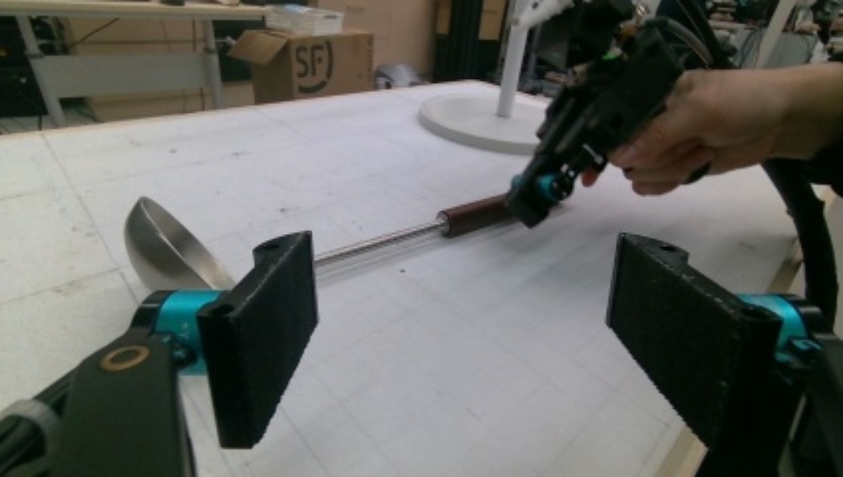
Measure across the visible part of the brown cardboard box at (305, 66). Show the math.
True span ≈ 55.4 cm
Opposite edges: (251, 66), (372, 66)
Span in pixels = 372 - 251 = 121 px
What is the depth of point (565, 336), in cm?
22.3
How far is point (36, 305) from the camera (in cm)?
20.8
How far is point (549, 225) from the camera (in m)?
0.324
